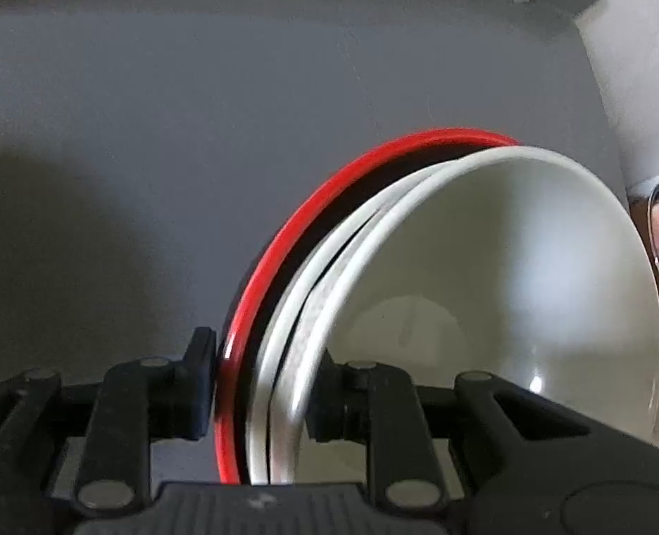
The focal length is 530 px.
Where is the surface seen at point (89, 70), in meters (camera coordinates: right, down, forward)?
(-0.134, -0.111, 0.262)

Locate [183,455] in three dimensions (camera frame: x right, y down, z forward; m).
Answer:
(-0.068, 0.092, 0.238)

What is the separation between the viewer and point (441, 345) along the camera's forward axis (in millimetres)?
207

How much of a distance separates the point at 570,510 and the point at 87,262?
0.784 feet

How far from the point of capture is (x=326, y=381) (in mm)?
113

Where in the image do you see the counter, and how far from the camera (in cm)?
[267,84], 30.9 cm

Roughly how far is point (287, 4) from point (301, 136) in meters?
0.104

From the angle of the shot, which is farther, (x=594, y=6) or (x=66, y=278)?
(x=594, y=6)

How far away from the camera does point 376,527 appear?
0.192 ft

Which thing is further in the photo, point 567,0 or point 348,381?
point 567,0

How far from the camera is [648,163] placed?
0.890 m

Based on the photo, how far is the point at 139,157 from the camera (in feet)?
0.867

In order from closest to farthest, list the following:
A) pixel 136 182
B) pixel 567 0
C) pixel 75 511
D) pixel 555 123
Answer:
pixel 75 511 → pixel 136 182 → pixel 555 123 → pixel 567 0

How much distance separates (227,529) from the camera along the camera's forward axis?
0.184ft

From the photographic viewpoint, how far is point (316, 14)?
33.9 centimetres

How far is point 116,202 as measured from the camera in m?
0.255

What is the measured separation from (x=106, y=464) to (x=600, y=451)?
0.073 meters

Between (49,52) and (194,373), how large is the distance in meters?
0.242
